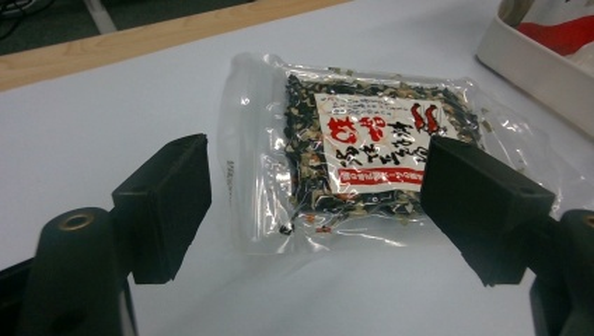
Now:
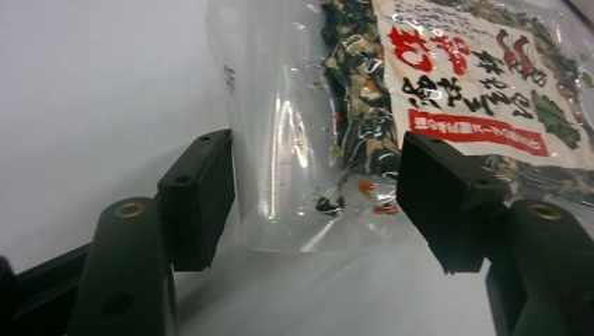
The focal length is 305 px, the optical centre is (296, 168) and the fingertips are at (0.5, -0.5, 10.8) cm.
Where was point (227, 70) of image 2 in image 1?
[229, 163]
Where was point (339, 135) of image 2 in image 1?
[293, 190]
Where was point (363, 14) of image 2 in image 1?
[311, 114]
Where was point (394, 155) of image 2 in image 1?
[329, 198]
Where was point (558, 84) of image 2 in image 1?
[459, 134]
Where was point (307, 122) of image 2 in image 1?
[275, 185]
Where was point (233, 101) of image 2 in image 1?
[232, 180]
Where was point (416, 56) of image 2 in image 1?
[346, 134]
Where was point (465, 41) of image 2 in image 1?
[383, 117]
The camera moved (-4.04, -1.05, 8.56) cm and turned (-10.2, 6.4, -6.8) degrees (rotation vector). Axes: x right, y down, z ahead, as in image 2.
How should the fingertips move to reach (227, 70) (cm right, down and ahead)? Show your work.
Same point in image 1: (229, 163)
Lens distortion: small
With the camera's turn undone = (229, 163) rotated by (10.2, -6.4, 6.8) degrees = (195, 96)
Parallax in x = 195 - 227 = -32 px
Pixels from centre = 195 - 296 = -101 px
Depth = (focal length × move right - pixels from centre × move ahead) / parallax = (305 × (-4.04) - (-101) × 8.56) / (-32) = (-1232.2 - (-864.56)) / (-32) = -367.64 / (-32) = 11.5 cm
Right of the camera = (x - centre x) × depth / focal length = (227 - 296) × 11.5 / 305 = -2.6 cm
Down from the camera = (y - centre y) × depth / focal length = (70 - 168) × 11.5 / 305 = -3.7 cm
Offset = (right, down, depth) - fingertips = (-2.6, -3.7, 11.5) - (0.5, -0.5, 10.8) = (-3.1, -3.2, 0.7) cm
Between the fingers? no
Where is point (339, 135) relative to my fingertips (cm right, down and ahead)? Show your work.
Same point in image 1: (293, 190)
Lens distortion: small
With the camera's turn undone = (293, 190) rotated by (10.2, -6.4, 6.8) degrees = (259, 133)
Parallax in x = 259 - 339 = -80 px
Pixels from centre = 259 - 296 = -37 px
Depth = (focal length × move right - pixels from centre × move ahead) / parallax = (305 × (-4.04) - (-37) × 8.56) / (-80) = (-1232.2 - (-316.72)) / (-80) = -915.48 / (-80) = 11.4 cm
Right of the camera = (x - centre x) × depth / focal length = (339 - 296) × 11.4 / 305 = 1.6 cm
Down from the camera = (y - centre y) × depth / focal length = (135 - 168) × 11.4 / 305 = -1.2 cm
Offset = (right, down, depth) - fingertips = (1.6, -1.2, 11.4) - (0.5, -0.5, 10.8) = (1.1, -0.7, 0.6) cm
Between the fingers? maybe
